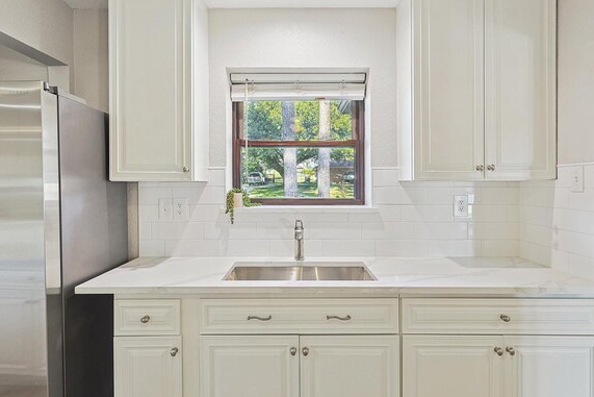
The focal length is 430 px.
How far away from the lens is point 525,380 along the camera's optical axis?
1868 mm

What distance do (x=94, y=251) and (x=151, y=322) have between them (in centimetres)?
49

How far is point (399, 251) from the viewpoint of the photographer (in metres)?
2.54

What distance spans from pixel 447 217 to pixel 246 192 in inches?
47.4

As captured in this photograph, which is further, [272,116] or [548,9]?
[272,116]

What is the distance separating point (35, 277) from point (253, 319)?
2.89 ft

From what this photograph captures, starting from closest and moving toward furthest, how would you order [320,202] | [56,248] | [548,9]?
[56,248] < [548,9] < [320,202]

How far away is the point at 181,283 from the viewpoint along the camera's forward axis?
1902mm

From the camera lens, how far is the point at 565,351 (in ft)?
6.13

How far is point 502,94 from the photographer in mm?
2172

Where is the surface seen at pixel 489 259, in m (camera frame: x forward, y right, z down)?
(2.44, 1.08, 0.35)

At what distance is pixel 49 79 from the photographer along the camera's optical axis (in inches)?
97.5

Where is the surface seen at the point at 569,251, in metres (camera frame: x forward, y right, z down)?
(2.07, 1.30, 0.25)

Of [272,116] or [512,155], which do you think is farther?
[272,116]

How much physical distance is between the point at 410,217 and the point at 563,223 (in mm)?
763

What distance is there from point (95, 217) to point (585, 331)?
2.29 meters

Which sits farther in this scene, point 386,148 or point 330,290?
point 386,148

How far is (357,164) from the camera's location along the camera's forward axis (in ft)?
8.95

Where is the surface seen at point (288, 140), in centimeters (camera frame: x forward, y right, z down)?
(273, -5, -37)

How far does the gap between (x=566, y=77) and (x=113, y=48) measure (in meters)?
2.24

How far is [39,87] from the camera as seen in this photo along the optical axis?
168 cm

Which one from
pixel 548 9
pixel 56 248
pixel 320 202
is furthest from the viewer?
pixel 320 202

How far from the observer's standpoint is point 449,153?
2.18 metres
